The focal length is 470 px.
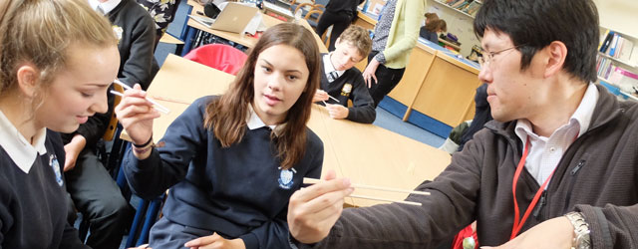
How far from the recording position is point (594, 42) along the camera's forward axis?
1.29 m

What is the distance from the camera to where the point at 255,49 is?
1676 millimetres

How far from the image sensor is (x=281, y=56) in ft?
5.27

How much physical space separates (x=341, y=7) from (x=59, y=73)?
4790 millimetres

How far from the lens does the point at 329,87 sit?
298cm

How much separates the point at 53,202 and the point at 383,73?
299cm

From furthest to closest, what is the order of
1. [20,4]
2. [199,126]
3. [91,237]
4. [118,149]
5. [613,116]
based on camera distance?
[118,149] > [91,237] > [199,126] > [613,116] > [20,4]

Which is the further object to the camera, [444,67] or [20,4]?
[444,67]

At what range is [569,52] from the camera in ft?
4.17

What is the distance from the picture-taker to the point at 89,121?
2.01 metres

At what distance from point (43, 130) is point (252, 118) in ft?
2.16

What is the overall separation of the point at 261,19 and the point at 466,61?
3074 millimetres

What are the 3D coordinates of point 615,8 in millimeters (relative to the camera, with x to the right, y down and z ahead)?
(4303, -1685, 6859)

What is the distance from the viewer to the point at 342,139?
2.38 meters

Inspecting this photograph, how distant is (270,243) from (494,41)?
0.94 m

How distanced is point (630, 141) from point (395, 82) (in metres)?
2.77

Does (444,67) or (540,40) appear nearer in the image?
(540,40)

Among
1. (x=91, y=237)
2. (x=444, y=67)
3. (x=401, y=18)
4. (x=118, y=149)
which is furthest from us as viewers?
(x=444, y=67)

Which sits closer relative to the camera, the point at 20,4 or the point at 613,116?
the point at 20,4

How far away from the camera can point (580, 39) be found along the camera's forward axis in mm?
1268

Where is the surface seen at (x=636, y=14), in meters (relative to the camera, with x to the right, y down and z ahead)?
(4.44, -1.54, 6.61)

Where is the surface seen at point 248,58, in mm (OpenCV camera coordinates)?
(-249, -234, 1672)

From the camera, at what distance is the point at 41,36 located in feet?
3.05
